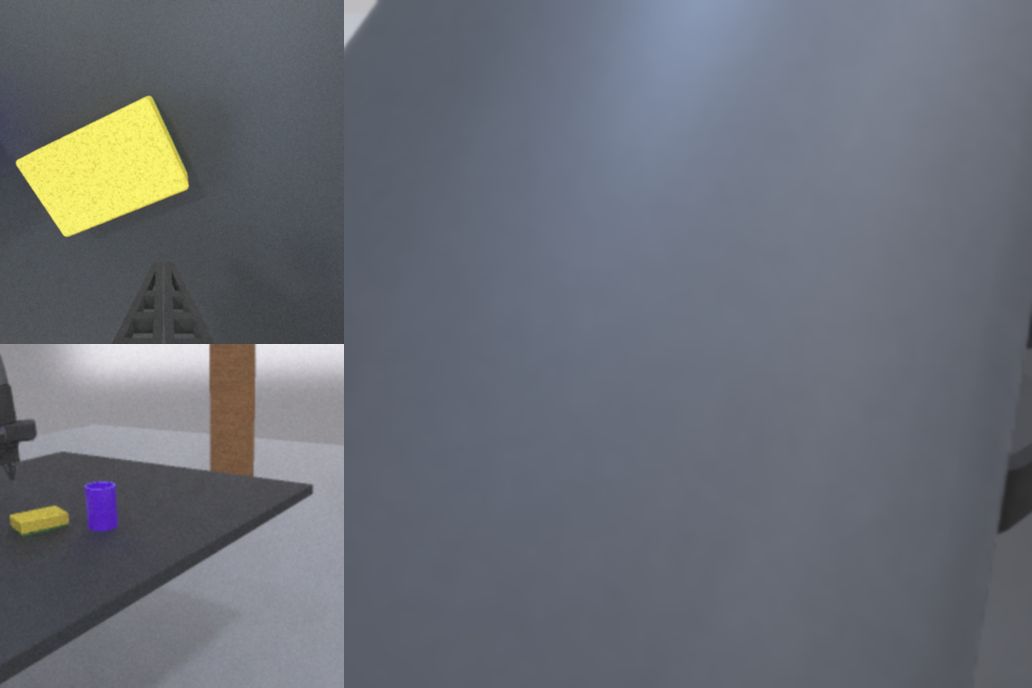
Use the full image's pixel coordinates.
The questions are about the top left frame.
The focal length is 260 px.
Next, the distance between pixel (140, 11) and the sponge at (106, 168). Report lengths in cm. Tell me briefly.

I get 11.2cm.

8cm: is the sponge at (106, 168) farther than that from the camera?

yes

From where this photo was taken, how far away is pixel (115, 319) in cm? Tell me briefly.

The depth is 28.3cm.

Between pixel (283, 165) and pixel (217, 187), how far is it in cm? Tell me briefly.

The distance is about 5.6cm.

Compute the depth of pixel (71, 307) in camera coordinates. Report lengths in cm. Tell me briefly.

It's roughly 27.8cm from the lens.

Tell me how far into the scene pixel (140, 11) sits, measured from the camera. Report lengths in cm. Tell me briefly.

It's roughly 18.2cm from the lens.

